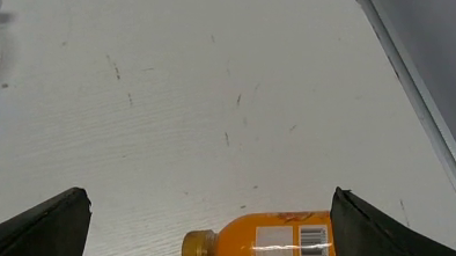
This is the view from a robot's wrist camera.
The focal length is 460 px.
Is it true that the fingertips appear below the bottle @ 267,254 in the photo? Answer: no
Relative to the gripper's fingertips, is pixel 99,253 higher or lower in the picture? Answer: lower
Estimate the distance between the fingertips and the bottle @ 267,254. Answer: 18.4 cm
